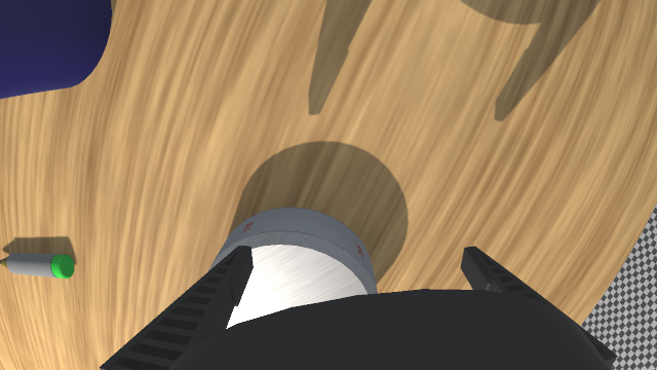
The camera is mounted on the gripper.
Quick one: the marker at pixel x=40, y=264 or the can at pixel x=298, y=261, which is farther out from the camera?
The marker is the more distant one.
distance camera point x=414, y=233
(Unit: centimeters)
Maybe 17.0 centimeters.
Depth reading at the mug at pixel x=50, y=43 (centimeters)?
It's about 9.8 centimeters away.
